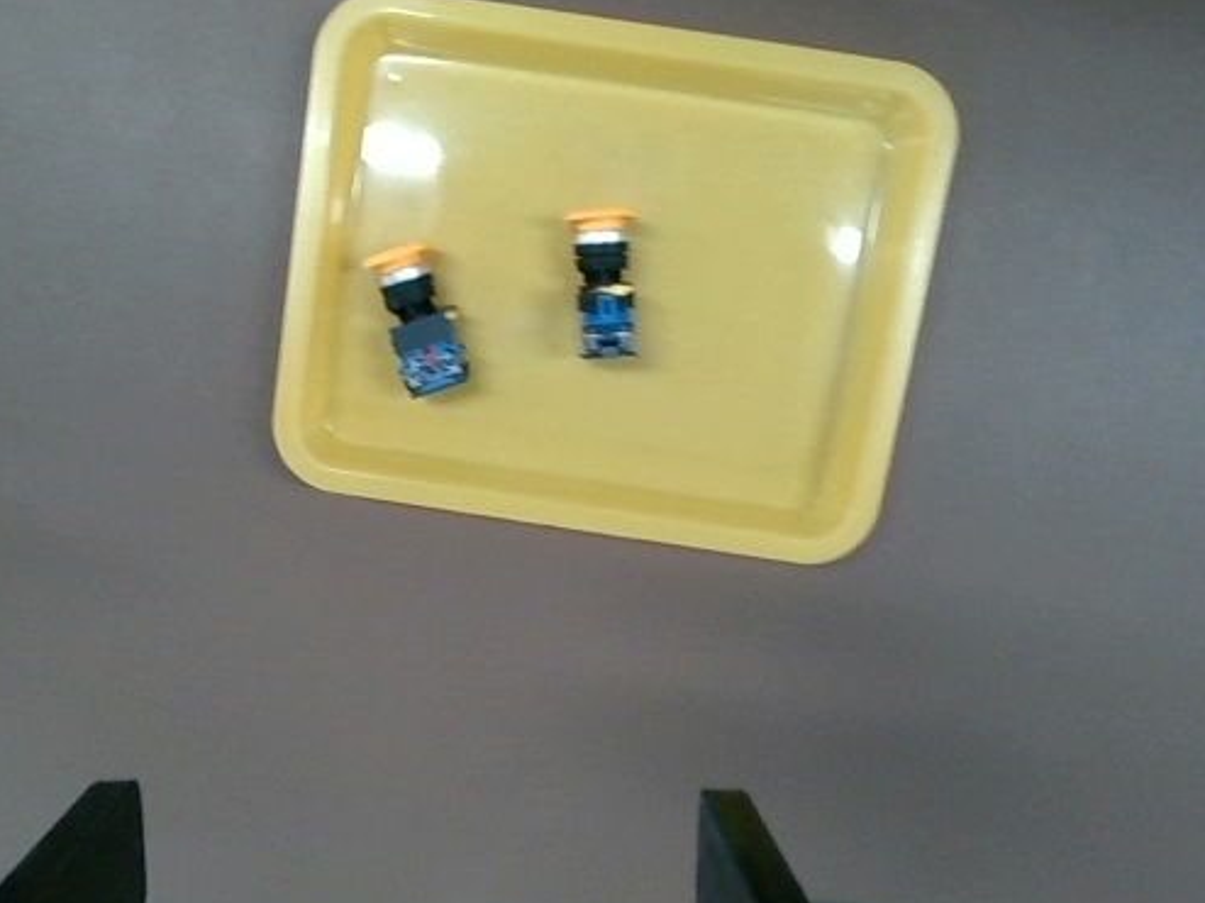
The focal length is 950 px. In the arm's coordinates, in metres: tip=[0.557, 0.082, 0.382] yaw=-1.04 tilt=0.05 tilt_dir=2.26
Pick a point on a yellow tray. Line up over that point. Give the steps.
Yellow tray: at (781, 169)
Going straight down, the gripper lands at: (500, 491)
Error right in the image ≈ 0.155 m
Error up in the image ≈ 0.172 m
Image right, in the arm's axes = (cos(yaw), sin(yaw)) = (cos(-1.04), sin(-1.04)) = (0.506, -0.862)
Image up, in the arm's axes = (-sin(yaw), cos(yaw)) = (0.862, 0.506)
Move = error right * image right + error up * image up = 0.155 * (0.506, -0.862) + 0.172 * (0.862, 0.506) = (0.227, -0.047) m
Goal = tip + move = (0.557, 0.082) + (0.227, -0.047) = (0.784, 0.035) m
Distance to move = sqrt(0.227^2 + (-0.047)^2) = 0.232 m
Already lined up (within 0.02 m)? 0.232 >= 0.02, so no
